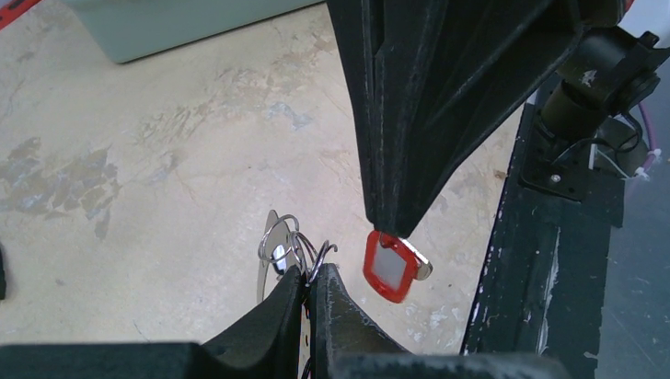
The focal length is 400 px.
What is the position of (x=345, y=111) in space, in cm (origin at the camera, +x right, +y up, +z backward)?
(1.3, 9.6, -49.3)

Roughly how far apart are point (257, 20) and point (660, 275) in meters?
0.571

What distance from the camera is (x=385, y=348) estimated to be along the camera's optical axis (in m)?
0.080

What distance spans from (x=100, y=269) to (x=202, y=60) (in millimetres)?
298

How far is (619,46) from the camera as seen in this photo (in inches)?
13.73

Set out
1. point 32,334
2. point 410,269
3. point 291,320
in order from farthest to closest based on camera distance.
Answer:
point 32,334
point 410,269
point 291,320

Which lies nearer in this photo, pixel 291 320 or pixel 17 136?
pixel 291 320

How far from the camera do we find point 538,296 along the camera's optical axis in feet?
1.217

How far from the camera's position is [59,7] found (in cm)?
58.5

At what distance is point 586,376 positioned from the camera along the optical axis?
33.2 centimetres

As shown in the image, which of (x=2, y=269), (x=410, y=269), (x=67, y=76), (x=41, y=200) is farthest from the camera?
(x=67, y=76)

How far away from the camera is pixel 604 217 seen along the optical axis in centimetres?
41.6

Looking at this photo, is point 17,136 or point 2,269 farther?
point 17,136

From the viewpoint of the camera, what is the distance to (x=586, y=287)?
374mm

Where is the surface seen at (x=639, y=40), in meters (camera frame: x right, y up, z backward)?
(0.261, 0.127, -0.341)

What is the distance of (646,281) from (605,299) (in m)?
0.050

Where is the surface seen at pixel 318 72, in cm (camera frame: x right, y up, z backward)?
(-2.1, 15.4, -52.7)

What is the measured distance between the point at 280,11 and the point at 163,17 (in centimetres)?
16.3

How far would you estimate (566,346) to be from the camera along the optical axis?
34.6 centimetres

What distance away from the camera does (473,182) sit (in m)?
0.443

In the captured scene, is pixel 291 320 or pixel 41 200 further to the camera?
pixel 41 200

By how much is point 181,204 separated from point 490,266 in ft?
1.063

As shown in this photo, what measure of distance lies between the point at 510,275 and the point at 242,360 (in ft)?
1.217
